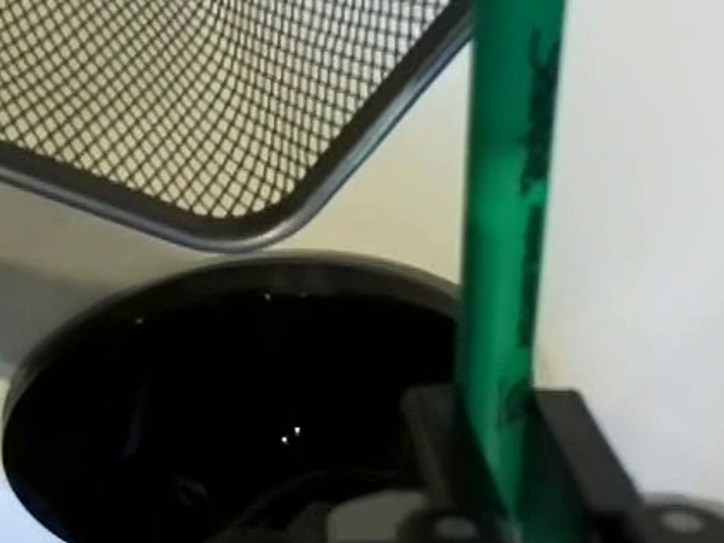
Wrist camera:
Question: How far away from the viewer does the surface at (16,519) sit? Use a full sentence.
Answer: Measured from the camera, the surface at (16,519) is 19.6 in away.

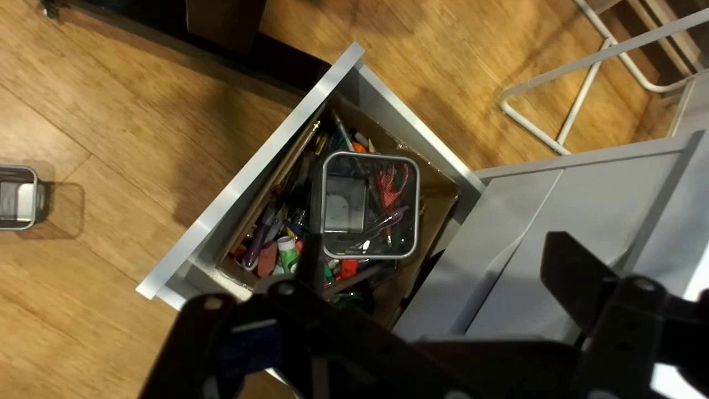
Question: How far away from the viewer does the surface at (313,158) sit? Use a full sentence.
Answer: Measured from the camera, the surface at (313,158) is 19.3 in away.

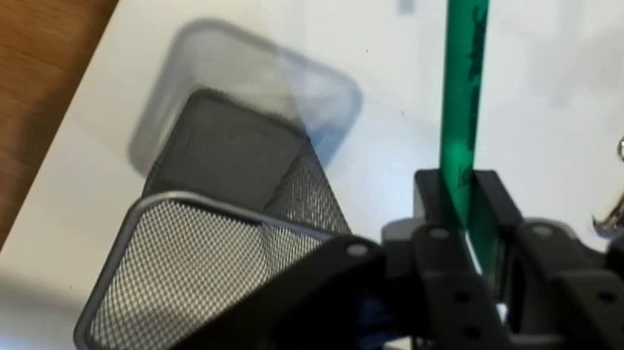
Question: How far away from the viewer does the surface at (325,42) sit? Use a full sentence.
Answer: Measured from the camera, the surface at (325,42) is 11.4 in away.

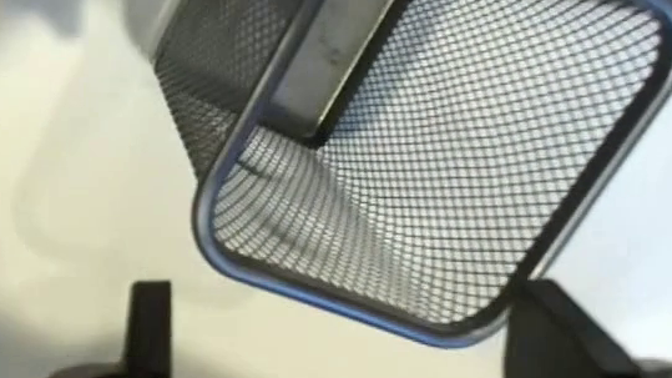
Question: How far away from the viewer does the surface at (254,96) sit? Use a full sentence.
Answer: Measured from the camera, the surface at (254,96) is 7.6 in away.

